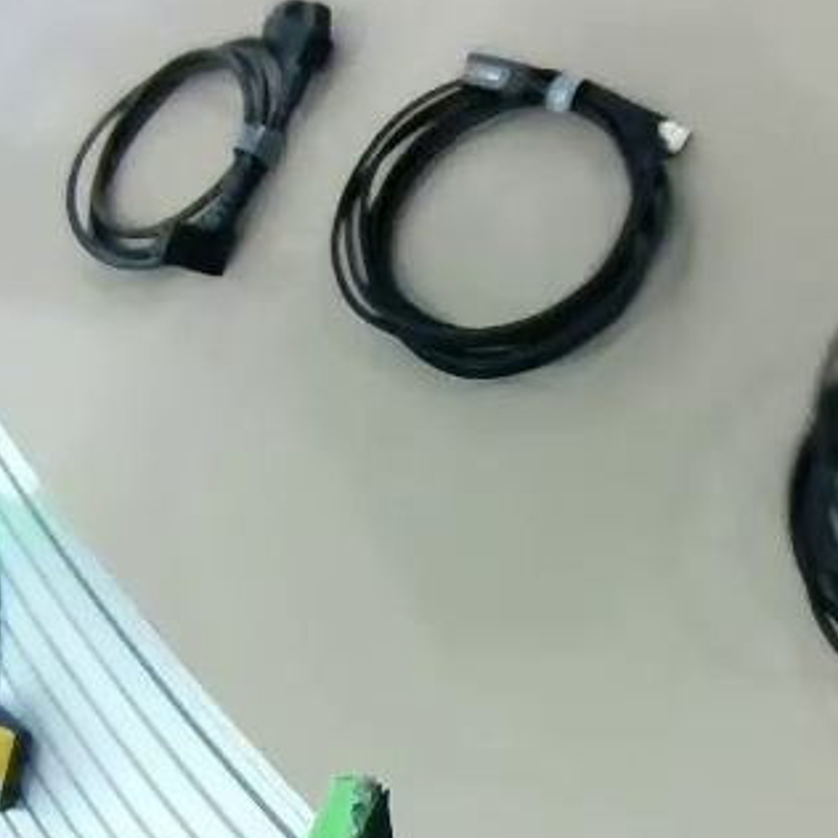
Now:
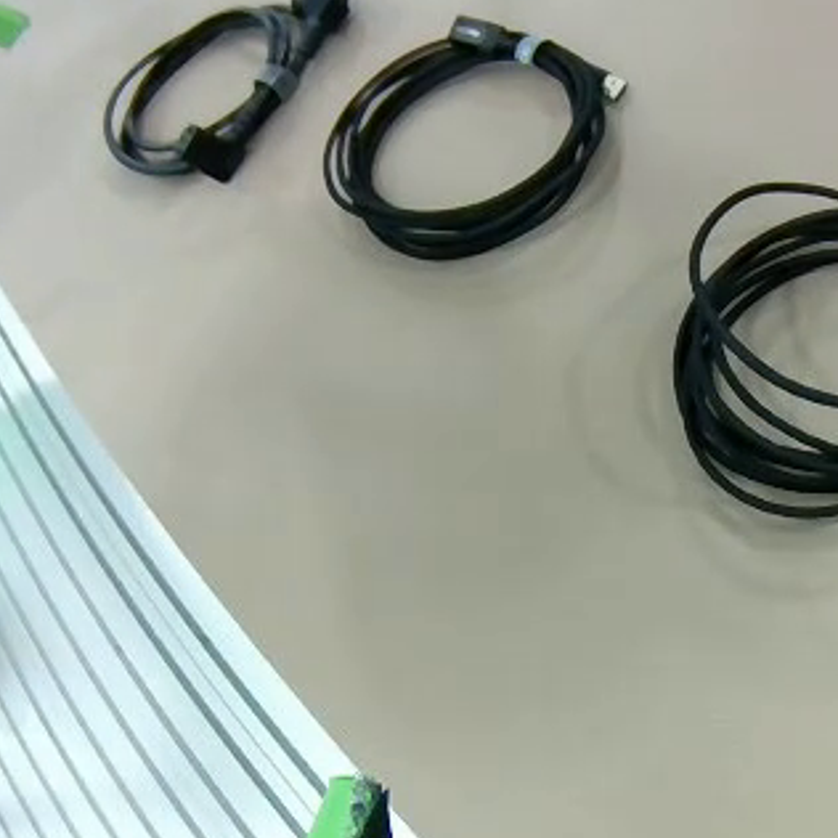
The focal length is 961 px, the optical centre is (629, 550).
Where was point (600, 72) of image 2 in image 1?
[654, 118]
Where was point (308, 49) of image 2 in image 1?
[292, 97]
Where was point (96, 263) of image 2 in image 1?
[88, 378]
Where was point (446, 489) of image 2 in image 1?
[535, 670]
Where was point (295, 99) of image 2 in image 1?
[286, 163]
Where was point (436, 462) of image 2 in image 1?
[518, 638]
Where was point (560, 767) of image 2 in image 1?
out of view
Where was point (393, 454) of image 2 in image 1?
[467, 628]
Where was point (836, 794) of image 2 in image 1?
out of view
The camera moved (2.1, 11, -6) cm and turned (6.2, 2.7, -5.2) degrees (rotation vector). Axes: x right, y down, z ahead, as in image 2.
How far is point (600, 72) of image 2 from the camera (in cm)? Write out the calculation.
Same point in image 1: (654, 118)
Lens distortion: too large to triangulate
Estimated depth ~ 45.8 cm
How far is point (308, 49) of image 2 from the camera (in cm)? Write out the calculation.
Same point in image 1: (292, 97)
Lens distortion: too large to triangulate
Estimated depth ~ 51.9 cm
